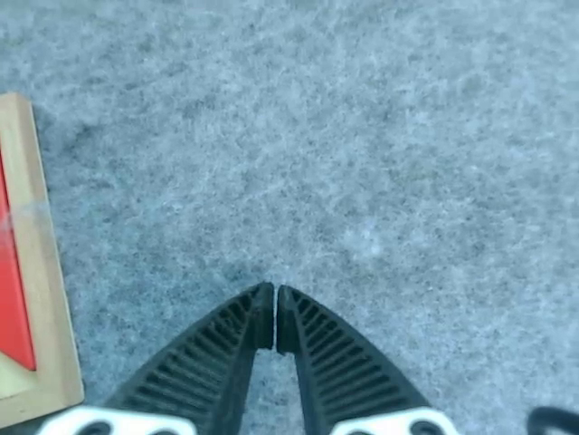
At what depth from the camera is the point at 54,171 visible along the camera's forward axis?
160 millimetres

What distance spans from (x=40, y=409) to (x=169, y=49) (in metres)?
0.138

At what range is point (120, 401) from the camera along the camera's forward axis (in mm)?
81

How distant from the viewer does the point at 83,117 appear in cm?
16.3

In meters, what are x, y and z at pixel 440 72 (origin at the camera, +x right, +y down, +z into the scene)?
(0.050, -0.052, 0.146)

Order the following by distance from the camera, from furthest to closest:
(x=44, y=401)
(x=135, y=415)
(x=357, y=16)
(x=357, y=16), (x=44, y=401), (x=135, y=415)

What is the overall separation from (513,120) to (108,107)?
150 millimetres

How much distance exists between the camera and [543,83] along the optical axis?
0.460ft

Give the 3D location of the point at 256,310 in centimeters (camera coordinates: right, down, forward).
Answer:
(-1.2, 2.5, 11.1)

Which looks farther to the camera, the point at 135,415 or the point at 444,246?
the point at 444,246

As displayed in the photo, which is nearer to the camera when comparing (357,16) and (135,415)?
(135,415)

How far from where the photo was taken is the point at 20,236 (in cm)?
14.6

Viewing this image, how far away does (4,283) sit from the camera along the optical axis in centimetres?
14.2

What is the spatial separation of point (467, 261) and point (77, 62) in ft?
0.556

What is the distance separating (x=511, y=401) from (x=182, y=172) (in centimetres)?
13.3

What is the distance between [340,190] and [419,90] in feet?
0.150

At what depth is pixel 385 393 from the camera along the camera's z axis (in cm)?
8.5

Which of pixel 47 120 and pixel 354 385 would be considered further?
pixel 47 120

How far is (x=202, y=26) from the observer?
164 mm

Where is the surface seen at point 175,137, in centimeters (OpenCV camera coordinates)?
(-4.7, -3.0, 15.5)

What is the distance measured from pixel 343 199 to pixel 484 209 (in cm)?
4.7

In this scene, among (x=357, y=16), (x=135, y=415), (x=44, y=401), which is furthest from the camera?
(x=357, y=16)

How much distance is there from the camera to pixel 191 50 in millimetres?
163
